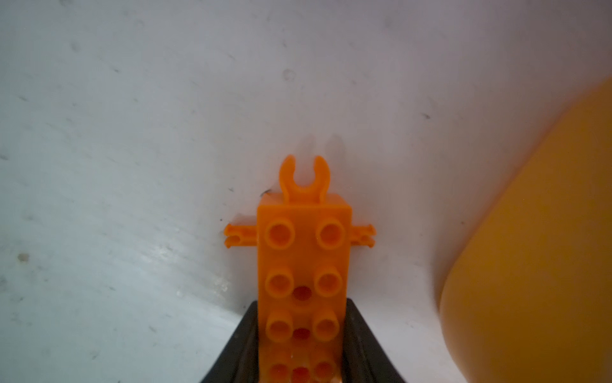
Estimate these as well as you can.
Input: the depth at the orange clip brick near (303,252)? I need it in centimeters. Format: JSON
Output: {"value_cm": 7.3}
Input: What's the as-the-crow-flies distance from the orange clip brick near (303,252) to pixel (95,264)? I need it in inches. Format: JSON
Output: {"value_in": 3.3}
